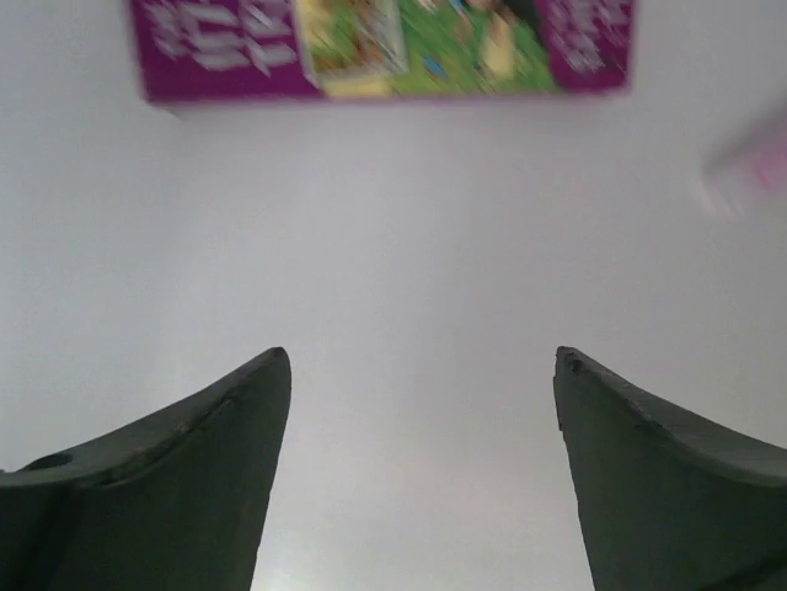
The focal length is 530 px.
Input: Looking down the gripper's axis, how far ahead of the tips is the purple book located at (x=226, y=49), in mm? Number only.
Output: 123
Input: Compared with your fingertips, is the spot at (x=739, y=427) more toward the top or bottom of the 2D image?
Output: bottom
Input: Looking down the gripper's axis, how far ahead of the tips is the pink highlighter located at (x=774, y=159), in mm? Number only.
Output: 137
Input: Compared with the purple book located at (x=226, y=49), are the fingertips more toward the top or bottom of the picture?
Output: bottom
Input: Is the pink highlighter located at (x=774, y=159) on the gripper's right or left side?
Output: right
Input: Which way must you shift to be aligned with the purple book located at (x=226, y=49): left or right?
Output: left
